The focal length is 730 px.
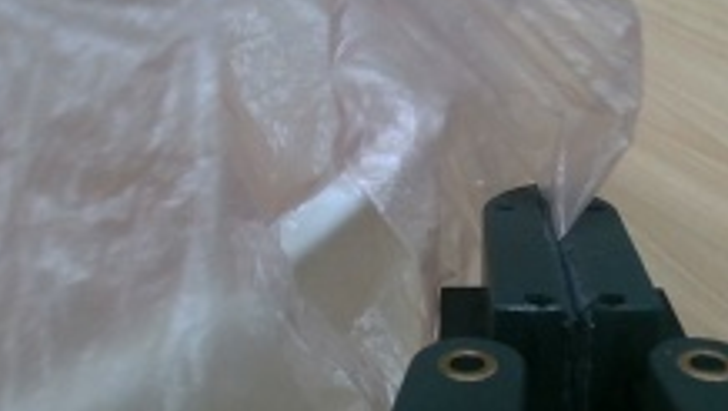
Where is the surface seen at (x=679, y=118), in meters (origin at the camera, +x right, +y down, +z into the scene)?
(0.141, -0.039, 0.307)

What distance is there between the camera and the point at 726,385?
2.48 inches

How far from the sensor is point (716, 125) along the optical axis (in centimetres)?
30.3

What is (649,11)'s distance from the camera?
0.358 meters

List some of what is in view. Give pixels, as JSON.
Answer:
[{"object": "bag", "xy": [108, 85]}]

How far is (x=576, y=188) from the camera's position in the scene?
0.110m

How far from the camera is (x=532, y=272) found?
0.086 metres

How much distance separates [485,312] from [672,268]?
20.1 cm

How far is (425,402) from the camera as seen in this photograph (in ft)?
0.216

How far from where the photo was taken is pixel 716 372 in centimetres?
6.7

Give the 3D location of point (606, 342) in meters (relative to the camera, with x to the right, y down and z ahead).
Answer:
(0.027, 0.015, 0.077)

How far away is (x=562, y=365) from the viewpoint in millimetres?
79

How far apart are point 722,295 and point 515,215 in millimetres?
184
